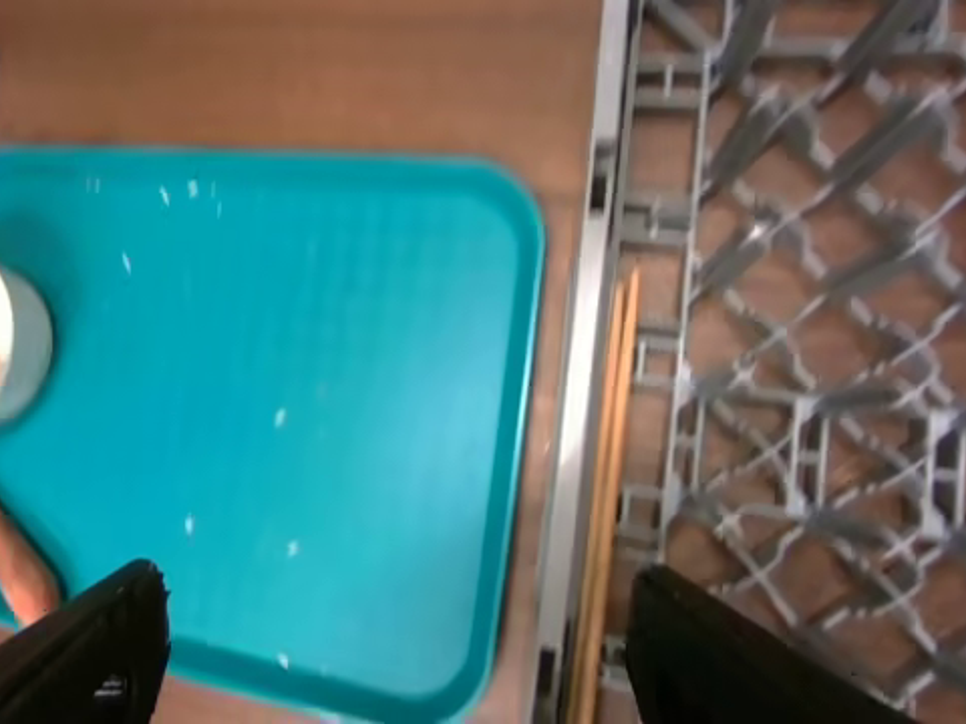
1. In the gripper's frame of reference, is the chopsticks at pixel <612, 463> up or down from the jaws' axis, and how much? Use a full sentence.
The TCP, moving up or down in the gripper's own frame to center on the chopsticks at pixel <612, 463>, needs to go 9.7 cm down.
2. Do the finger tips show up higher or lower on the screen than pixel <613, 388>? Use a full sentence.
In the 2D image, the finger tips appear lower than pixel <613, 388>.
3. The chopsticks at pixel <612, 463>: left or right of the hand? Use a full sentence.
Measured against the claw, the chopsticks at pixel <612, 463> lies right.
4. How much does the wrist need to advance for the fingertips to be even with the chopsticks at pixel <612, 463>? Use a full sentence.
Along the tool axis, the chopsticks at pixel <612, 463> sits beyond the tool tip by 18.3 cm.
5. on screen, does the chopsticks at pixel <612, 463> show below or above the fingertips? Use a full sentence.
The chopsticks at pixel <612, 463> appears above the fingertips in the photo.
